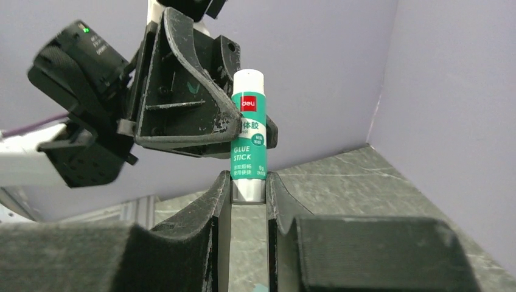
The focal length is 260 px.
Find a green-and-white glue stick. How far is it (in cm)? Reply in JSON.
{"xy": [249, 144], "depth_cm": 14.2}
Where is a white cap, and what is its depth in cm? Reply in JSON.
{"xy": [247, 78], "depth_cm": 15.2}
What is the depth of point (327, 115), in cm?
79.8
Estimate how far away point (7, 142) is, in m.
0.27
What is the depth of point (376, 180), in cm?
75.9
